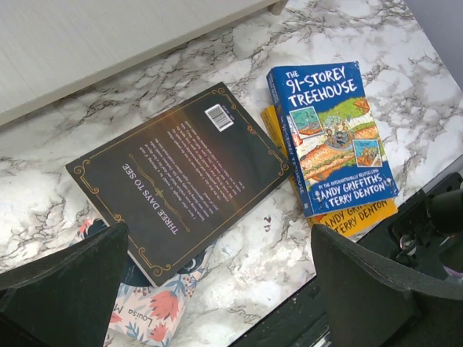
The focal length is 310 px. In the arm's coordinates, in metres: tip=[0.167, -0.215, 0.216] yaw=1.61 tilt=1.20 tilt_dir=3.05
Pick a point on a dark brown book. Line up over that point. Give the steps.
Dark brown book: at (184, 174)
Spot straight below the gripper: (169, 259)
Gap right in the image ≈ 0.012 m
Gap up in the image ≈ 0.090 m
Image right, in the arm's axes = (cos(yaw), sin(yaw)) = (cos(1.61), sin(1.61)) = (-0.039, 0.999)
Image up, in the arm's axes = (-sin(yaw), cos(yaw)) = (-0.999, -0.039)
Move = gap right · image right + gap up · image up = 0.012 · (-0.039, 0.999) + 0.090 · (-0.999, -0.039) = (-0.090, 0.008) m
Target = tip + move = (0.167, -0.215) + (-0.090, 0.008) = (0.077, -0.207) m
Length of the move = √((-0.090)² + 0.008²) = 0.090 m
Lined up to begin with (within 0.02 m)? 0.090 ≥ 0.02, so no
